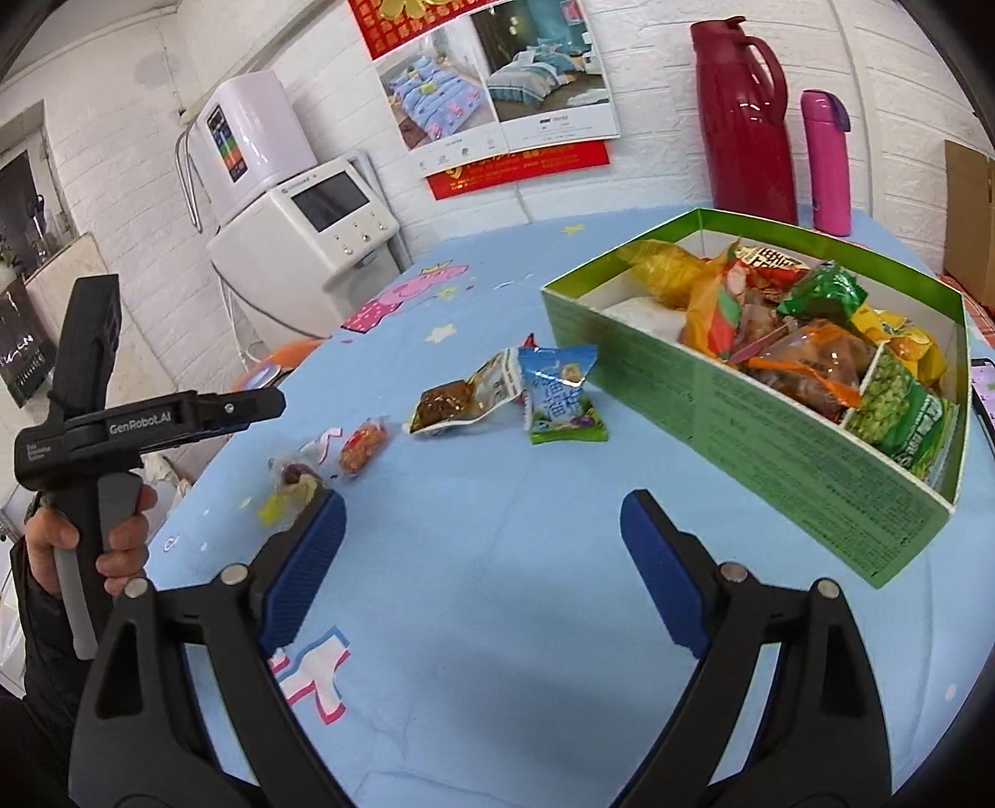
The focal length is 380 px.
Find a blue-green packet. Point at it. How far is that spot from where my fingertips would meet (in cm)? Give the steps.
Where the fingertips would meet: pixel (483, 496), depth ~ 12.9 cm
Blue-green packet: pixel (558, 405), depth ~ 21.9 cm
Ahead = object depth - fingertip depth = 21.9 - 12.9 = 9.0 cm
Right of the fingertips ~ 4.4 cm
Down from the fingertips ~ -2.8 cm
Distance = sqrt(ahead**2 + right**2 + down**2) = sqrt(9.0**2 + 4.4**2 + (-2.8)**2) = 10.4 cm
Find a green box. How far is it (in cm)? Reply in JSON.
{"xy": [747, 422], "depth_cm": 14.3}
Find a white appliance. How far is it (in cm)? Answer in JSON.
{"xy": [305, 253], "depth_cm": 63.1}
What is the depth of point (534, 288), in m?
0.433
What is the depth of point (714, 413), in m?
0.163
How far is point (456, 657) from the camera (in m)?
0.153
